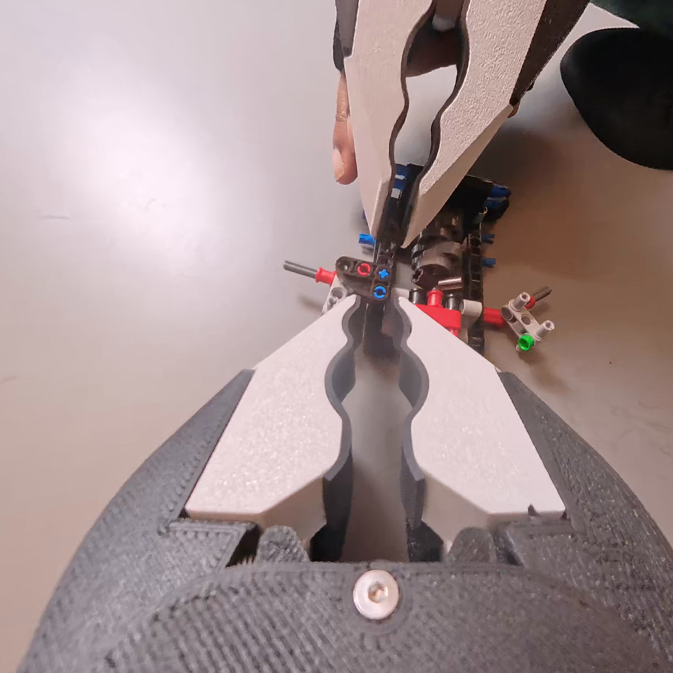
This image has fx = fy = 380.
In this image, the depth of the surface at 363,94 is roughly 136 millimeters.
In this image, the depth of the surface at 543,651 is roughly 42 millimeters.
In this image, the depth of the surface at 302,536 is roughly 73 millimeters.
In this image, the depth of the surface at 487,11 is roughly 123 millimeters.
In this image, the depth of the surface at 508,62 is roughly 126 millimeters.
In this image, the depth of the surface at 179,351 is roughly 170 millimeters.
